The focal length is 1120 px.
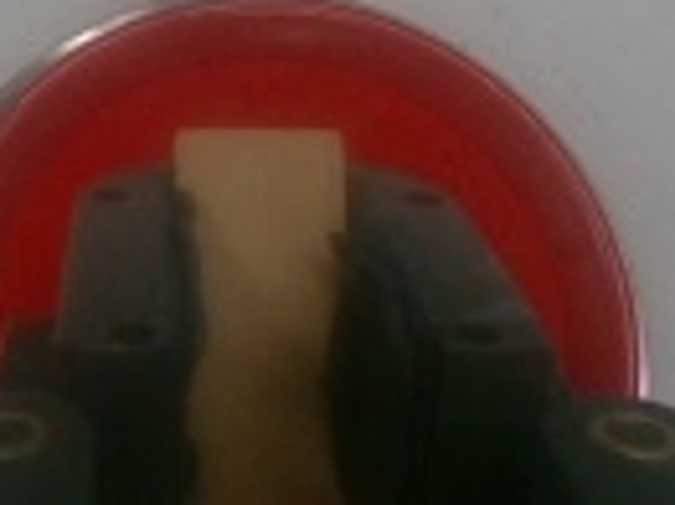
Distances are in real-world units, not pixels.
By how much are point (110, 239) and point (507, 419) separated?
0.033m

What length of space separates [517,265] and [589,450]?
55 mm

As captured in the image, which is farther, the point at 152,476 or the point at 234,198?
the point at 234,198

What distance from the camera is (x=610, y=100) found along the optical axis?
0.152 metres

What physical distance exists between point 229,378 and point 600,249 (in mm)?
51

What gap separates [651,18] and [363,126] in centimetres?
5.1

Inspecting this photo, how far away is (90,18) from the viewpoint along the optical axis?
139 millimetres

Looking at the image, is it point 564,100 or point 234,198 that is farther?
point 564,100

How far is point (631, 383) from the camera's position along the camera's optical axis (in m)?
0.124

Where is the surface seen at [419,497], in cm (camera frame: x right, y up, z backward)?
(0.5, -1.7, -7.9)

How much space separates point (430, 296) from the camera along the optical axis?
3.19 inches

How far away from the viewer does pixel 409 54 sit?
128mm

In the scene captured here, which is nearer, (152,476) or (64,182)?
(152,476)

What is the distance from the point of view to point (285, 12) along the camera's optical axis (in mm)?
127

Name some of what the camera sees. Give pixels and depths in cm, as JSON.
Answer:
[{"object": "small tan block", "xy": [260, 322], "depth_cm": 9.4}, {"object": "round red dish", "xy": [543, 255], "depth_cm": 12.6}]

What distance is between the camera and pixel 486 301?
0.081 m

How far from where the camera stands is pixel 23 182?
0.379 ft

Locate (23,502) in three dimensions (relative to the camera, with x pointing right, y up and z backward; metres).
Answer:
(-0.018, -0.015, -0.064)
